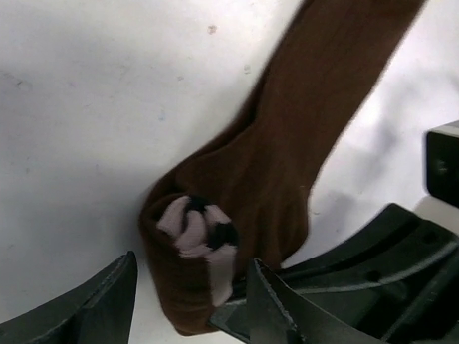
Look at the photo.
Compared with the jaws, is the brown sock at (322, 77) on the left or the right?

right

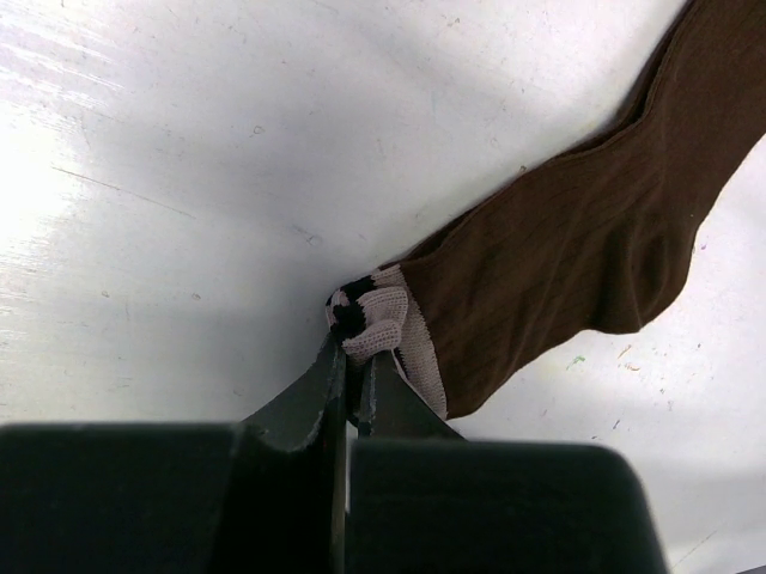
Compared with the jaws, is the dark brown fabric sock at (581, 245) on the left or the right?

right

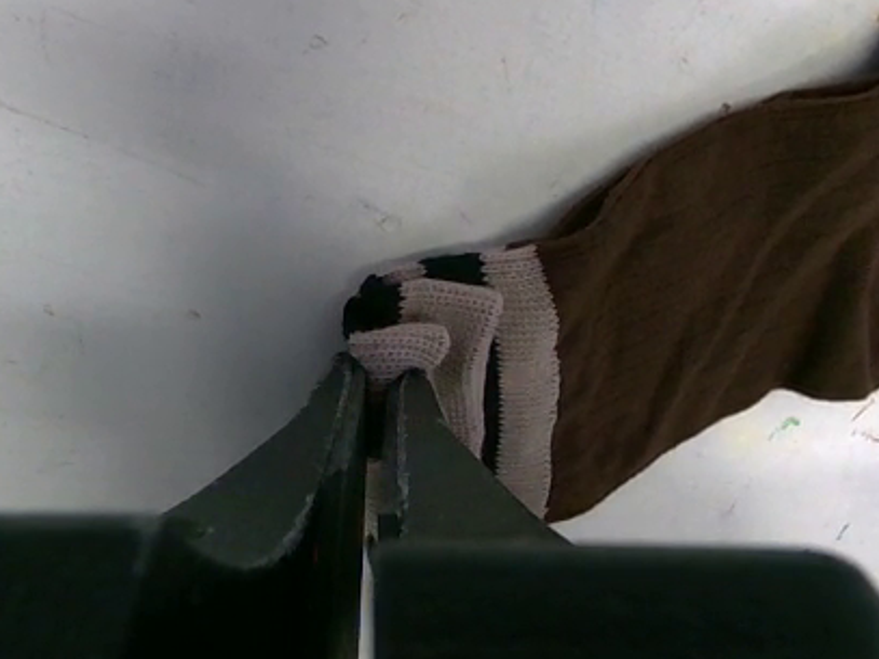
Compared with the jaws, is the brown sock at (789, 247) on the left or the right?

right

